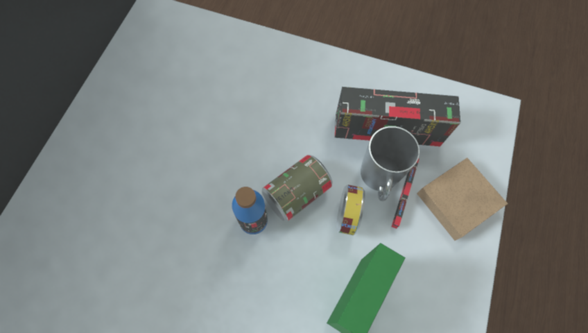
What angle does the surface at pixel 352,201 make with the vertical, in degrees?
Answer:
87 deg.
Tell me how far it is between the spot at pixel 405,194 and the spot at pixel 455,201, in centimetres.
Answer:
8.6 centimetres.
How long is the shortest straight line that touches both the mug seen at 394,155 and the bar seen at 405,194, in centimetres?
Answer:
1.1 centimetres.
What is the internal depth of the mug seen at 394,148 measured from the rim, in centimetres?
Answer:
11.0 centimetres.
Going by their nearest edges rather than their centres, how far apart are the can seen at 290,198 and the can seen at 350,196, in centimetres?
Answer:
2.1 centimetres.
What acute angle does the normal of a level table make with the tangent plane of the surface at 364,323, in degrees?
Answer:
90 deg.
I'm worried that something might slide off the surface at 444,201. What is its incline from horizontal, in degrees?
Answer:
0 deg.
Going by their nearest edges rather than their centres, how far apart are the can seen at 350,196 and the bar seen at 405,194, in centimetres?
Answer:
6.5 centimetres.
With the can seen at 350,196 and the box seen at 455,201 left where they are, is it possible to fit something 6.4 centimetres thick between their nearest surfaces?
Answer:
Yes.
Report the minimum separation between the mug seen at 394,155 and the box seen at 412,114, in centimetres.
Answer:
2.4 centimetres.
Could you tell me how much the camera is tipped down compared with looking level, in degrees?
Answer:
68 deg.
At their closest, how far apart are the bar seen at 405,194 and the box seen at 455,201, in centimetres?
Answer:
1.7 centimetres.
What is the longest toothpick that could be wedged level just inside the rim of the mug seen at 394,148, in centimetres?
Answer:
8.1 centimetres.
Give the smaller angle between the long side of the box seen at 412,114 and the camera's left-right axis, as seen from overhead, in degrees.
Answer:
5 deg.
